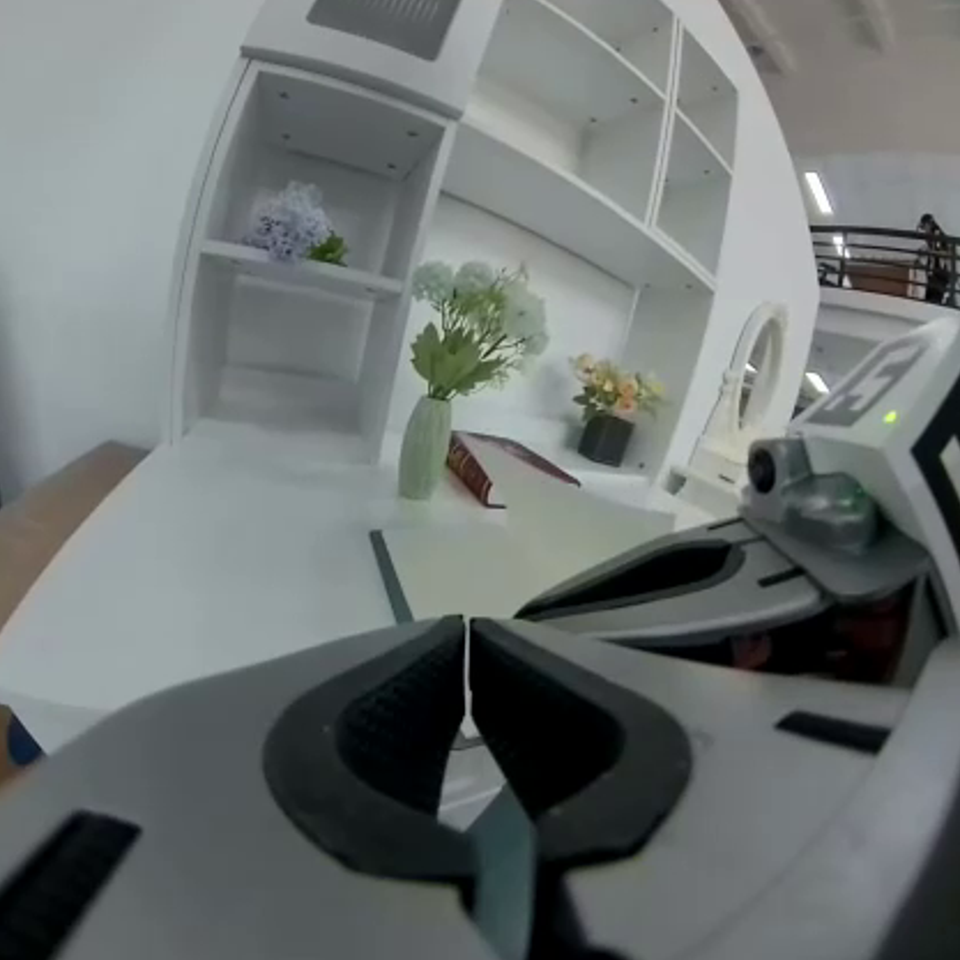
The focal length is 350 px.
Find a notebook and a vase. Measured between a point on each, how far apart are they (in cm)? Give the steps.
Notebook: pixel (489, 546), depth ~ 36.5 cm
Vase: pixel (424, 443), depth ~ 39.8 cm
Offset across the image ~ 13.3 cm
Depth offset = 39.8 - 36.5 = 3.3 cm
Total distance = sqrt(offset across the image**2 + depth offset**2) = sqrt(13.3**2 + 3.3**2) = 13.7 cm
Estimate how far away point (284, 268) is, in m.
0.38
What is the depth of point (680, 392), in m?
0.78
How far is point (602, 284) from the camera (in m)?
0.85
